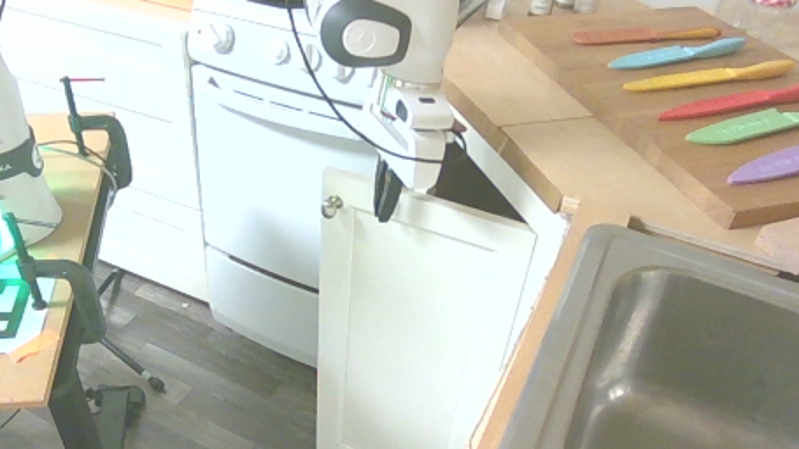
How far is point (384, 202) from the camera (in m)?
0.989
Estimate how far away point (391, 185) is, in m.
0.970
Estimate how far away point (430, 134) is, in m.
0.865
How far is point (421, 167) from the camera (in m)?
0.871
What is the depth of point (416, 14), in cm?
82.7
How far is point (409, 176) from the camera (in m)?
0.883
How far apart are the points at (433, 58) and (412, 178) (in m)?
0.151
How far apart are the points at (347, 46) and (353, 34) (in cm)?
1.5
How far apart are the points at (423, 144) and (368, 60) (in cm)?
12.3
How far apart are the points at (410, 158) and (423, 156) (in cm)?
1.6
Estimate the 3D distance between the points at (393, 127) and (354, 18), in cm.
17.6
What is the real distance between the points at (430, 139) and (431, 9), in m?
0.155
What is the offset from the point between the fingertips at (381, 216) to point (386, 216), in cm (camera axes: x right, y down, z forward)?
0.7, 0.0, -0.8
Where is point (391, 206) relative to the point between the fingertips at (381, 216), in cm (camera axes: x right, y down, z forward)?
1.4, -1.4, -2.0
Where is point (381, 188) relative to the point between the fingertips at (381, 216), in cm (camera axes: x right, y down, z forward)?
-0.2, -3.9, -2.8
